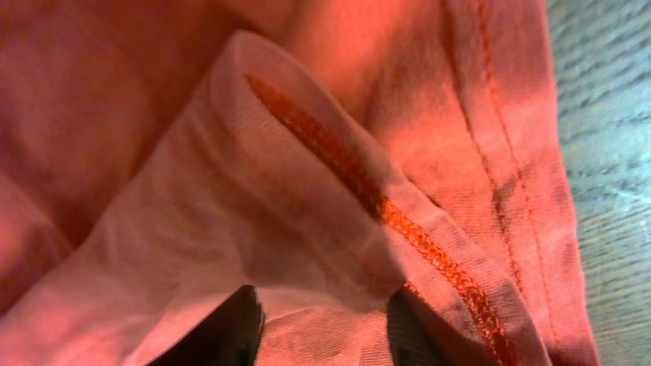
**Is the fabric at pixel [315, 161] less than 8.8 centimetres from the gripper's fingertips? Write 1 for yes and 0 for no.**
1

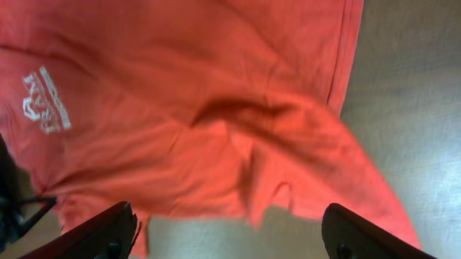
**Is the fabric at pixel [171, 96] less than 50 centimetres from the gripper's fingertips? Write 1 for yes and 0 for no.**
1

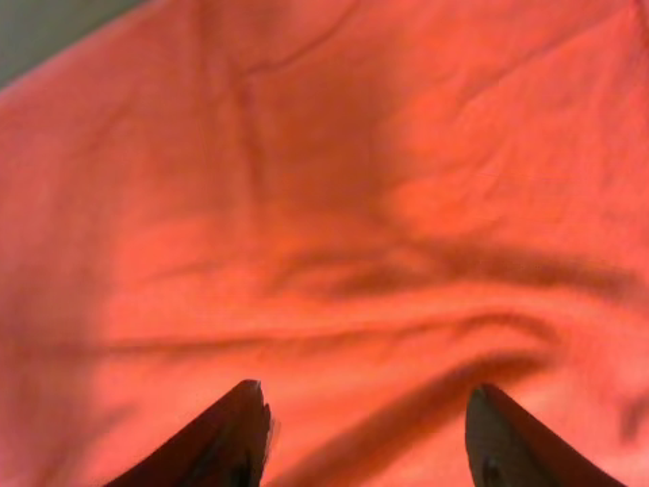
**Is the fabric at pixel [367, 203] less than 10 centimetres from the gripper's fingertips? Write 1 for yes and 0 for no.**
1

